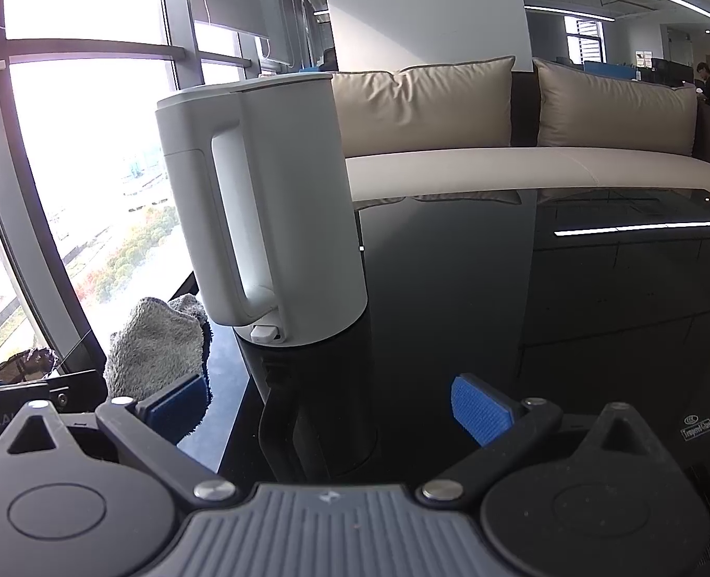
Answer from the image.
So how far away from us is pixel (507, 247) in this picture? 471 mm
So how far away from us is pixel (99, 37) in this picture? 1186 mm
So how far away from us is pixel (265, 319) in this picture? 320 mm
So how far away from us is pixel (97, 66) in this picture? 1223 mm
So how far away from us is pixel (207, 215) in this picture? 226 mm
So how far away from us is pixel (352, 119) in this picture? 1330 mm
